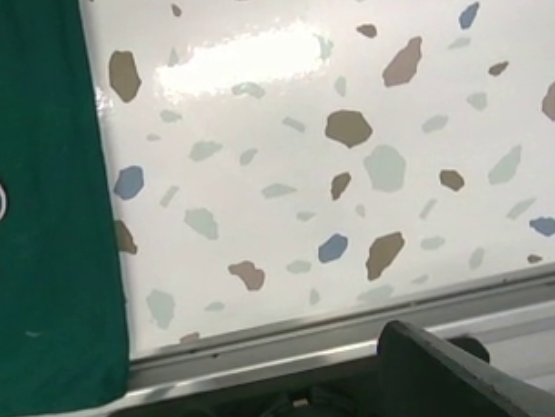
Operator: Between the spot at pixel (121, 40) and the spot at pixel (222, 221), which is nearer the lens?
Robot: The spot at pixel (121, 40), by the look of it.
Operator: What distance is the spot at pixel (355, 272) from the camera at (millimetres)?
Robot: Around 347 mm.
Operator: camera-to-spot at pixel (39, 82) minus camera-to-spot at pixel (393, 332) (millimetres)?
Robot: Close to 128 mm.
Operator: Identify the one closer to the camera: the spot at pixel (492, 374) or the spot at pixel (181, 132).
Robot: That's the spot at pixel (492, 374).
